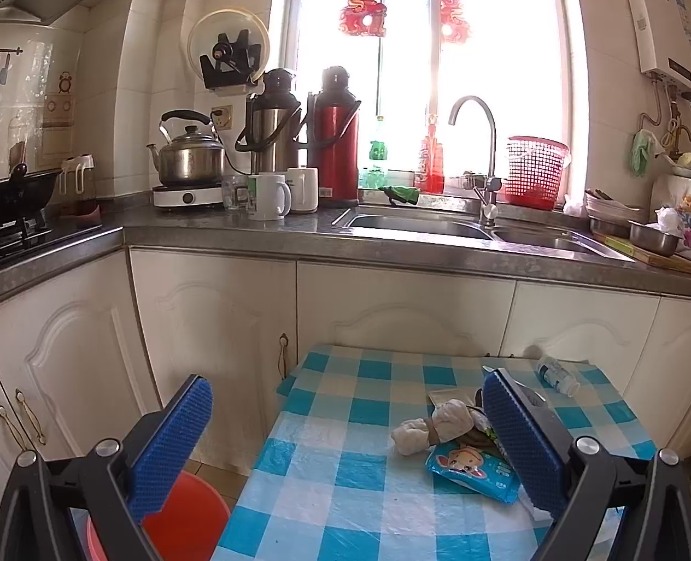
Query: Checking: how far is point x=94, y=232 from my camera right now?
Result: 21.3 inches or so.
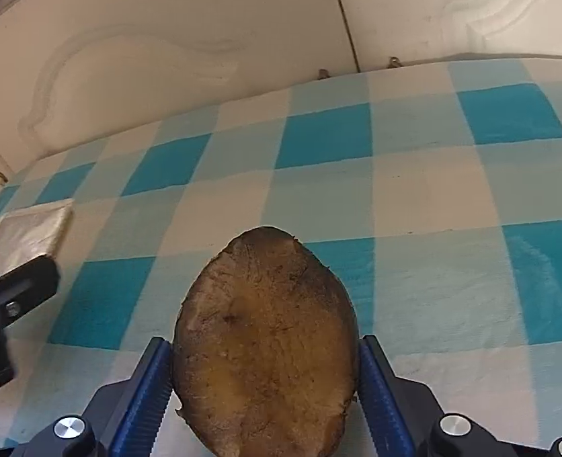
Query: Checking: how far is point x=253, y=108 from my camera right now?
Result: 11.5 inches or so.
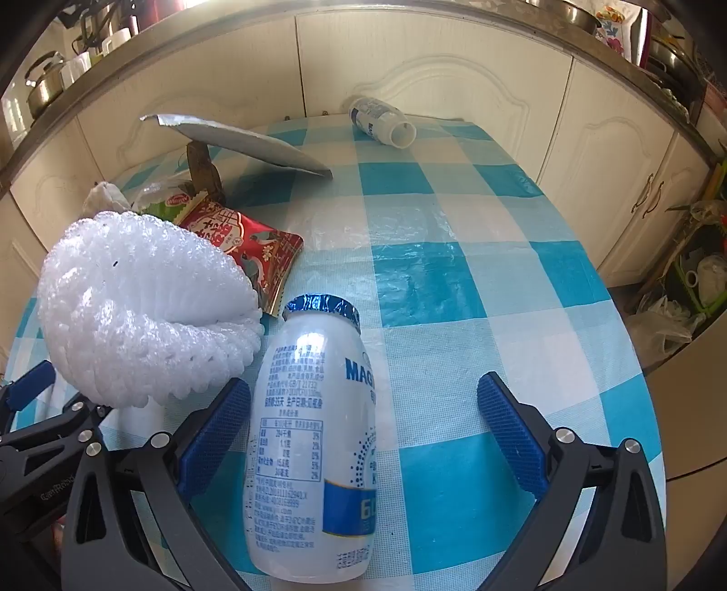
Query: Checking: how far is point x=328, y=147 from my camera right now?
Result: 9.5 inches or so.
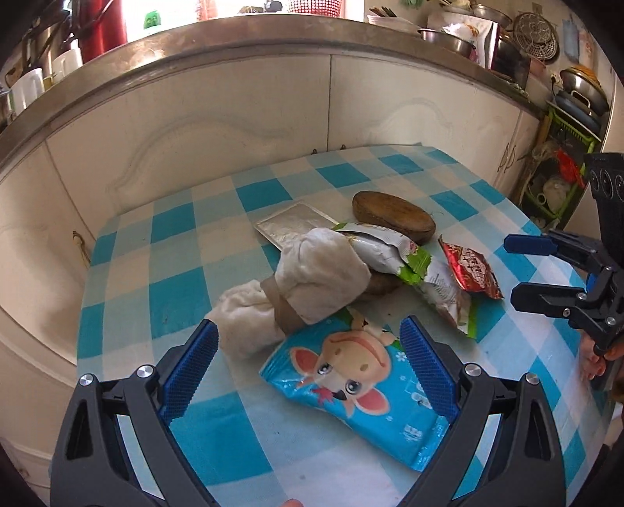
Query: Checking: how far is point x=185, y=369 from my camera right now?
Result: 2.9 inches or so.
